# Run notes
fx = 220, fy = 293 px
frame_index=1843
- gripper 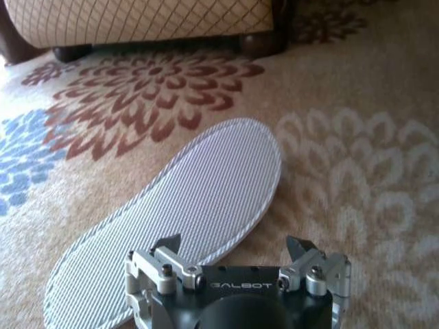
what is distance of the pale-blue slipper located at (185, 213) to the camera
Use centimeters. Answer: 25.2
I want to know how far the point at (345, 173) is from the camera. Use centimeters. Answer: 27.8
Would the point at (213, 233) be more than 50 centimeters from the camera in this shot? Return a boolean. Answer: False
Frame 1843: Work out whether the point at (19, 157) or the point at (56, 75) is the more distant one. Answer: point at (56, 75)
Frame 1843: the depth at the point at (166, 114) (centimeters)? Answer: 44.2
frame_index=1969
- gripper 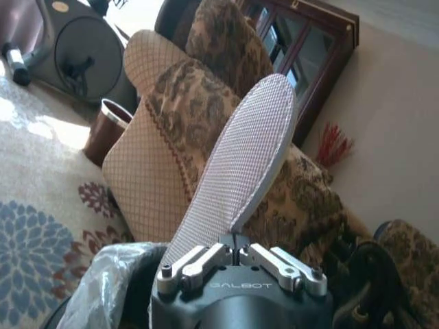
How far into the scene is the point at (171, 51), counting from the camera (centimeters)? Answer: 86.6
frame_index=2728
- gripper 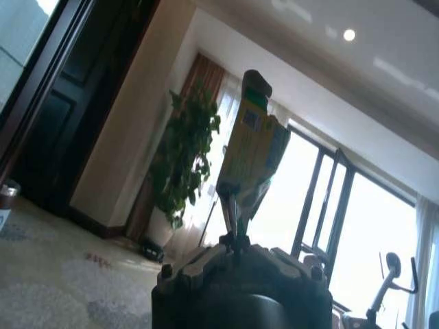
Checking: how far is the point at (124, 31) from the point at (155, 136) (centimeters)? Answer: 92.9
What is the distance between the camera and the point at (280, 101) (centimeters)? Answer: 356.9
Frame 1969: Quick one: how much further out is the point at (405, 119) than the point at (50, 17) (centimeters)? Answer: 95.7
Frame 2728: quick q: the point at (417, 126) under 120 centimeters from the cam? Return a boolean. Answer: False
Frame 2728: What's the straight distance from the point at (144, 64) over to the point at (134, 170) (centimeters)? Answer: 90.3
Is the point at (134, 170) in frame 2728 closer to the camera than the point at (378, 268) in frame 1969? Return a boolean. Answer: False
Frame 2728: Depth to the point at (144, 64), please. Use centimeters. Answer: 247.3
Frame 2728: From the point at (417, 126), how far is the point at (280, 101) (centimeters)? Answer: 171.9
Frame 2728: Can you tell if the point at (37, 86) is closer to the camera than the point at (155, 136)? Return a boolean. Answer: True
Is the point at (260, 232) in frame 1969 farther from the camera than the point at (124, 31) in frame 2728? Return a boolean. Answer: False
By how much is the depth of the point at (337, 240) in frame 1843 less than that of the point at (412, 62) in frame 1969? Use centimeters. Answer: 221.2
